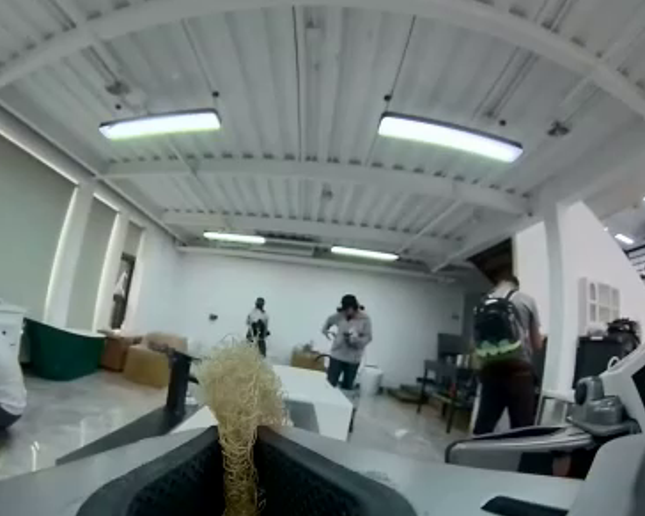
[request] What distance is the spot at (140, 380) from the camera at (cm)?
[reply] 254.4
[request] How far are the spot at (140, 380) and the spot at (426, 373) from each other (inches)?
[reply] 165.2
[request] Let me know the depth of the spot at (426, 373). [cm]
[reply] 414.7
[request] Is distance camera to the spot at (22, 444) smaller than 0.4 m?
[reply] Nope
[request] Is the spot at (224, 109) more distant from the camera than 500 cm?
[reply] Nope
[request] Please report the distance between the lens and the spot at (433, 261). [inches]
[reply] 216.6
